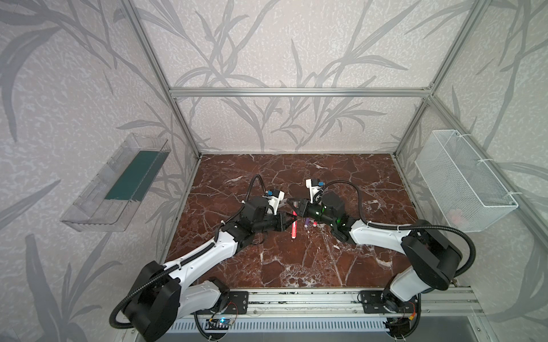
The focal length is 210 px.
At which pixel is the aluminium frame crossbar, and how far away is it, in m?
(176, 93), 0.953 m
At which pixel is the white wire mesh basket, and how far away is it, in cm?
(475, 201), 62.0 cm
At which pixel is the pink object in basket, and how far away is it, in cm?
(455, 218), 74.1 cm
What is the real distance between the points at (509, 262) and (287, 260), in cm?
72.2
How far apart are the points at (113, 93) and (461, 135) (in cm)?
122.5
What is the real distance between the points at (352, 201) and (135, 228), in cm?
92.5
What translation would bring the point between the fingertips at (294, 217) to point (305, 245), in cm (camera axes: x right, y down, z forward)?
4.8, 13.9, 9.5
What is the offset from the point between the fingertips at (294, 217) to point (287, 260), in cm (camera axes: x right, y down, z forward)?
-2.8, 18.9, 5.4
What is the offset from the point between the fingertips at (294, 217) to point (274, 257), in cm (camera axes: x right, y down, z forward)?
-8.2, 17.8, 6.5
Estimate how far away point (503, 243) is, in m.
0.667
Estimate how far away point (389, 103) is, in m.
1.043
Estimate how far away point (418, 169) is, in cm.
90.6
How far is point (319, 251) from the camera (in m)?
0.877
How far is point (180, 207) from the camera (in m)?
1.059
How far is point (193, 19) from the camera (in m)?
0.766
